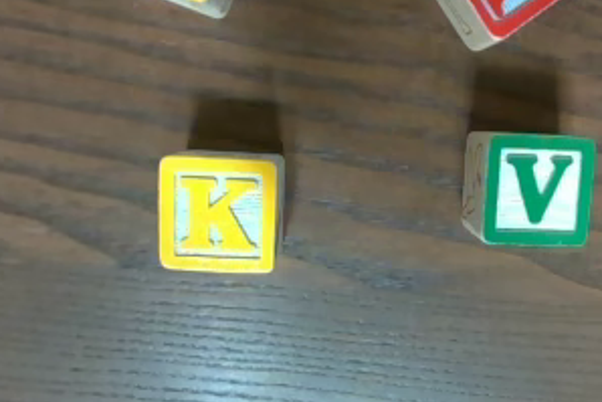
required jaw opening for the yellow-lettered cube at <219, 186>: 0.031 metres
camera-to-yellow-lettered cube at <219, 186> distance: 0.171 metres
